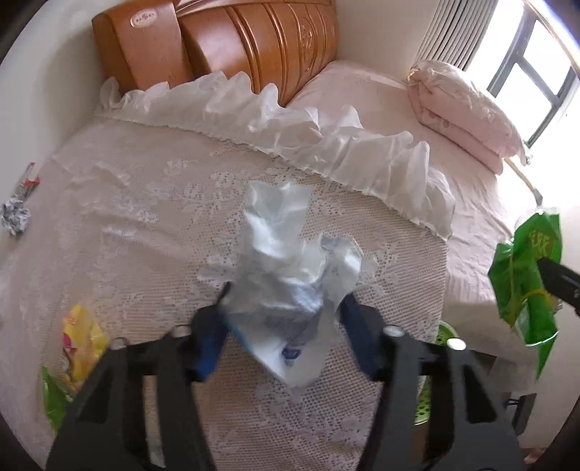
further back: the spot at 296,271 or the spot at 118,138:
the spot at 118,138
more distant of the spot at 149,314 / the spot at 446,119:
the spot at 446,119
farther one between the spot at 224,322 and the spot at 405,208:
the spot at 405,208
